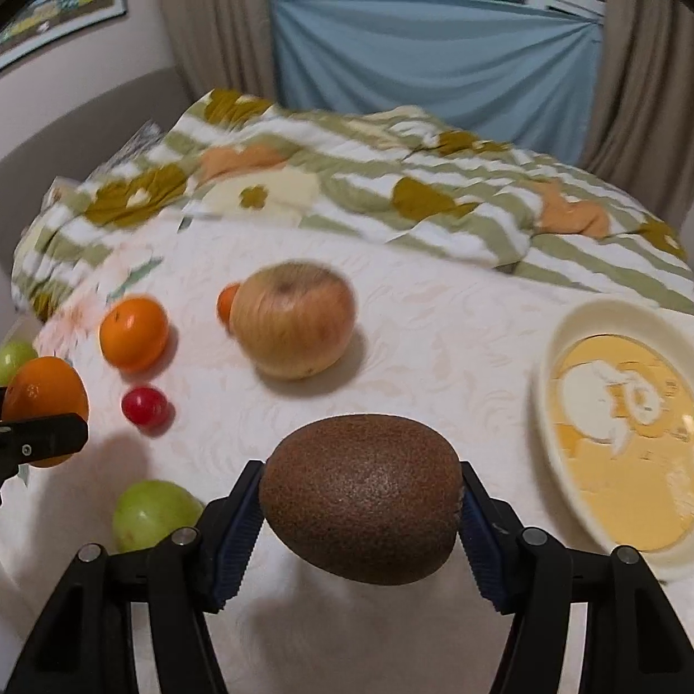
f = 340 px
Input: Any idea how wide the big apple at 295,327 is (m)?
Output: Around 0.068 m across.
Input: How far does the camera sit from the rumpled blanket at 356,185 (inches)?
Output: Looks like 25.1 in.
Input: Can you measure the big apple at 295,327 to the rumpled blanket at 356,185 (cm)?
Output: About 61.1 cm apart.
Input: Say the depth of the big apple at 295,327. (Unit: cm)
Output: That's 16.6 cm.
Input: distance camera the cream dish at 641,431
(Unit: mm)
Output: The depth is 172 mm.
